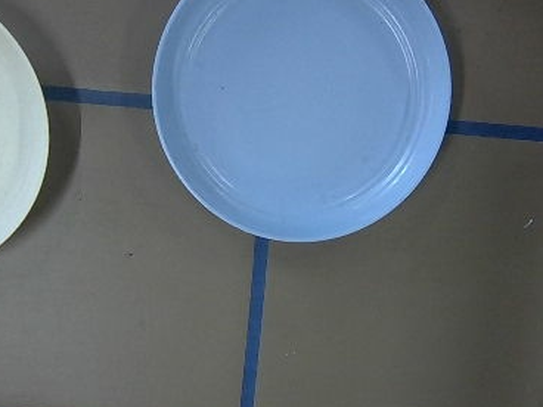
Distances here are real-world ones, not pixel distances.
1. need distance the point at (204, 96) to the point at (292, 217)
Around 10.5cm.
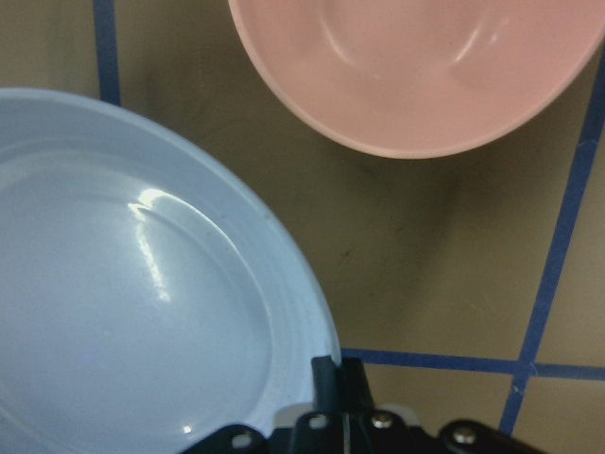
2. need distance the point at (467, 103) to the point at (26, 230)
Around 17.7cm.
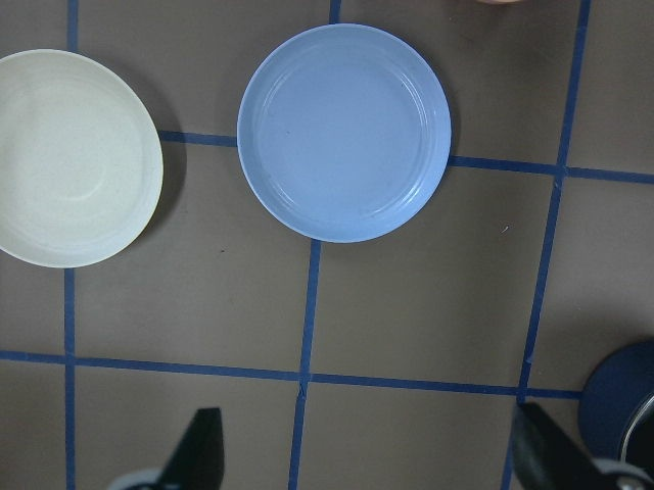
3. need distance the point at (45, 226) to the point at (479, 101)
Around 44.7cm.
